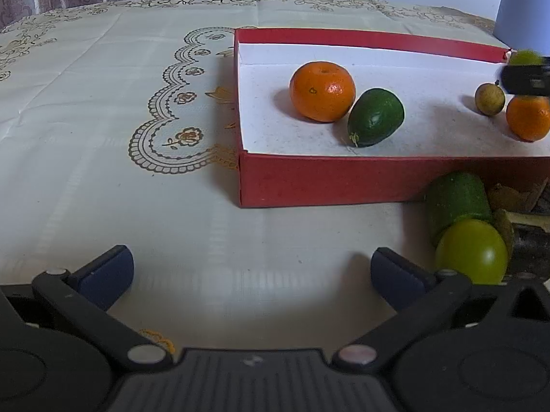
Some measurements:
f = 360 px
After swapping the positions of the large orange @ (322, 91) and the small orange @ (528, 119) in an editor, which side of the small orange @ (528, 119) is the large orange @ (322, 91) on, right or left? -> right
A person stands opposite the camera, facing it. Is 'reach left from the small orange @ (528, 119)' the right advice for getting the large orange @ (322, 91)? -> no
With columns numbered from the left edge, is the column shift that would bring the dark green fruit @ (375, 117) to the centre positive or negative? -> negative
